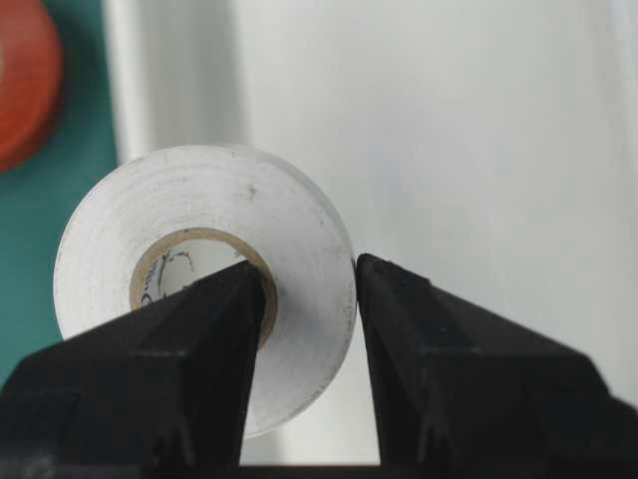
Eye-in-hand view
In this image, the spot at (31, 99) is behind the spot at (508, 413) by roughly 141 mm.
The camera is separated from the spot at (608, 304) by 267 mm.
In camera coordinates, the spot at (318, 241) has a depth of 139 mm.
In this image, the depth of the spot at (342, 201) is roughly 247 mm.
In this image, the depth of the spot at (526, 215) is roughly 262 mm.
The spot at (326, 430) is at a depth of 245 mm.
